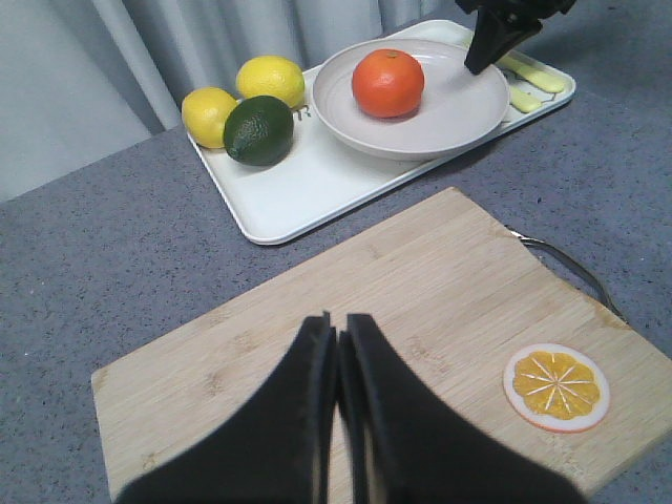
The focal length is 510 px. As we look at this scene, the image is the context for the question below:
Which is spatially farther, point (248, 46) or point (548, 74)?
point (248, 46)

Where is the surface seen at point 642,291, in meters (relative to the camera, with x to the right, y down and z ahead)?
(0.214, 0.044, 0.364)

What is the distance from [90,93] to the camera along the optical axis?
23.11 inches

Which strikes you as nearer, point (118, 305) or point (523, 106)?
point (118, 305)

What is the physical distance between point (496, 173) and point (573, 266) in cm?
12.6

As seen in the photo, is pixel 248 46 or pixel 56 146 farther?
pixel 248 46

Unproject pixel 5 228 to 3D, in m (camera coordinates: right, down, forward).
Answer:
(-0.362, 0.000, 0.567)

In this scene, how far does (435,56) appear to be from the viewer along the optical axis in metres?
0.609

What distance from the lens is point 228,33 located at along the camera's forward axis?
0.695 m

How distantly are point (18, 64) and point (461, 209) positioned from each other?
1.537 feet

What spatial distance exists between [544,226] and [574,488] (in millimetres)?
393

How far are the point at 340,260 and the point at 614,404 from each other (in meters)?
0.211

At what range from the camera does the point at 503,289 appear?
1.210 ft

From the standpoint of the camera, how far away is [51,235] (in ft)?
1.779

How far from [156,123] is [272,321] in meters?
0.391

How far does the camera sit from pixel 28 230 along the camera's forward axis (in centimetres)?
55.6

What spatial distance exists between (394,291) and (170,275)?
8.22 inches

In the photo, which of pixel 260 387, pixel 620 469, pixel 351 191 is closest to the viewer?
pixel 260 387

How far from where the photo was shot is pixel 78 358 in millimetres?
417

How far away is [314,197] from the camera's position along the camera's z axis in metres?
0.501

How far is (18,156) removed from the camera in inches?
23.15

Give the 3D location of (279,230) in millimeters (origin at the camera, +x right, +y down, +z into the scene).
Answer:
(-53, 2, 477)

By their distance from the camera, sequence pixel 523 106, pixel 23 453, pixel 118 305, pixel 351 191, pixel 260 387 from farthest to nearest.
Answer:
pixel 523 106 > pixel 351 191 > pixel 118 305 > pixel 23 453 > pixel 260 387
